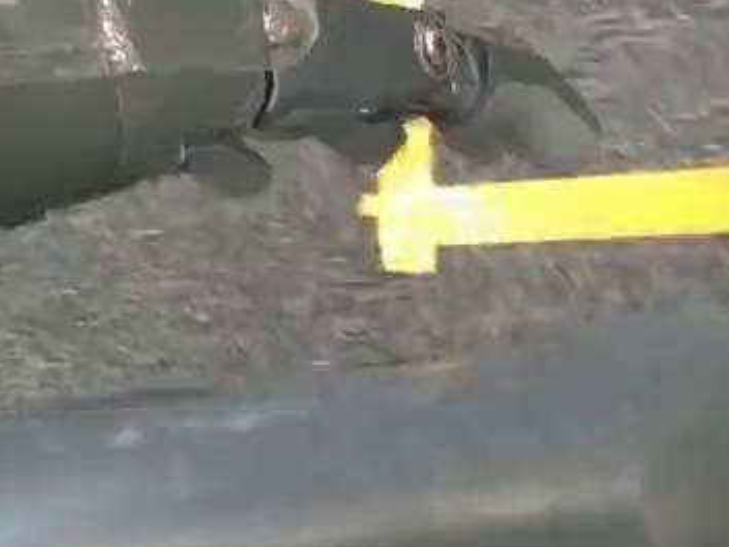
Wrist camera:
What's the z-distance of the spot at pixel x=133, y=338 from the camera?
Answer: Approximately 499 mm
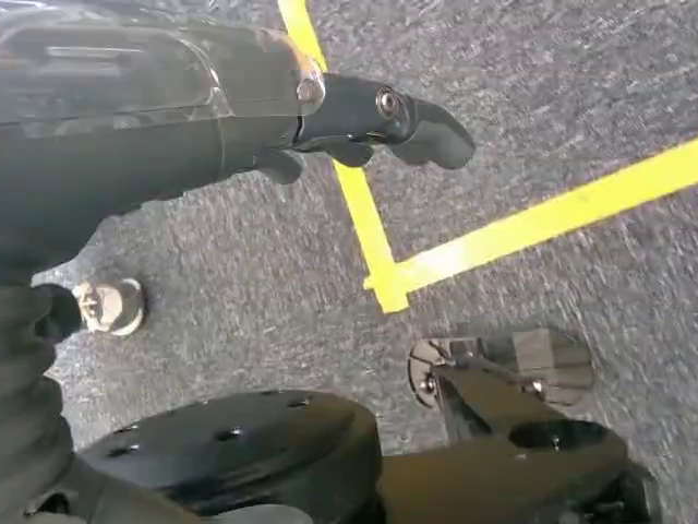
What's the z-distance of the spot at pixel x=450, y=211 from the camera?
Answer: Approximately 391 mm
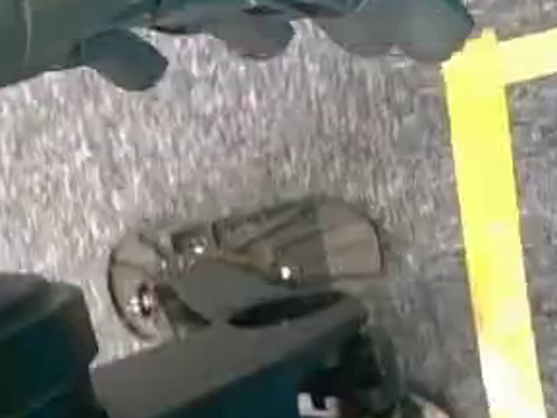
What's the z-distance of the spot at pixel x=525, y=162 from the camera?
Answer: Approximately 390 mm
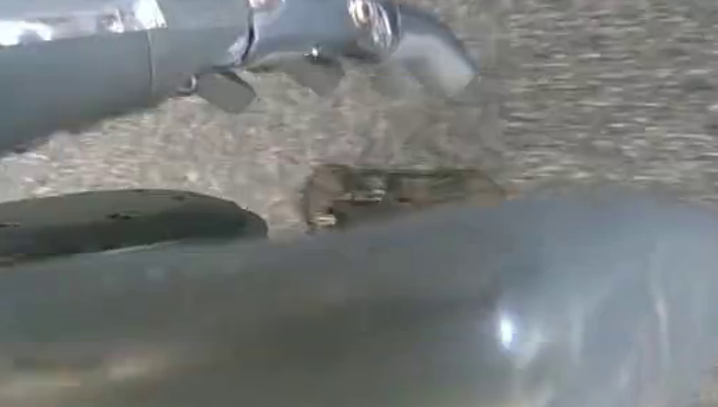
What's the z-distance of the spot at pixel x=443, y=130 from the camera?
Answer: Approximately 395 mm
